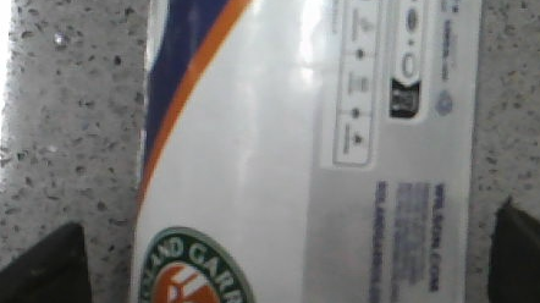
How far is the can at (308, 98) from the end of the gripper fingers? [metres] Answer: 0.038
